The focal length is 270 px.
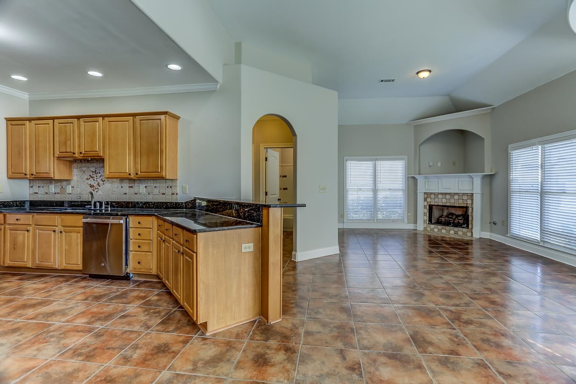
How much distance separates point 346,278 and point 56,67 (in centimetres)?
442

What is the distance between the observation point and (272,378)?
172cm

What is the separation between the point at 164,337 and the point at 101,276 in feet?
6.58

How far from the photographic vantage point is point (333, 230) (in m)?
4.81

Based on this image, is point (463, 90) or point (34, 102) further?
point (463, 90)

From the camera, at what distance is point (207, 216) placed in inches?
124

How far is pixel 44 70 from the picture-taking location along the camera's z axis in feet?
11.1

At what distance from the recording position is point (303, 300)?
2.89 metres

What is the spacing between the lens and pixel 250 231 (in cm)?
244

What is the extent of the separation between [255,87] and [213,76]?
23.8 inches

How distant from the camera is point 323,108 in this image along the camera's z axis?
461cm

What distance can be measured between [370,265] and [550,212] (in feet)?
10.5

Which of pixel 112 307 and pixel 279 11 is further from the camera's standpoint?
pixel 279 11

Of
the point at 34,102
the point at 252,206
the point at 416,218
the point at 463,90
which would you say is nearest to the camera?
the point at 252,206

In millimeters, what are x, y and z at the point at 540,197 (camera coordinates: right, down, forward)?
(4336, 92, 4723)

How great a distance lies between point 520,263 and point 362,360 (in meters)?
3.87

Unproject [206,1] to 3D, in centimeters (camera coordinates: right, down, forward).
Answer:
(-96, -225, 324)

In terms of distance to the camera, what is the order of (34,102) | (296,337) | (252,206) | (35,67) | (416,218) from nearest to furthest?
1. (296,337)
2. (252,206)
3. (35,67)
4. (34,102)
5. (416,218)

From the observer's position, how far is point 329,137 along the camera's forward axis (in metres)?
4.68

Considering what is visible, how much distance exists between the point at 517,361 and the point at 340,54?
172 inches

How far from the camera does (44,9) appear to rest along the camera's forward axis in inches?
86.7

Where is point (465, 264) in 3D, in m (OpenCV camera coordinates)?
(2.74, 1.11, 4.22)

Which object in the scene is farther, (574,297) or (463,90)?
(463,90)
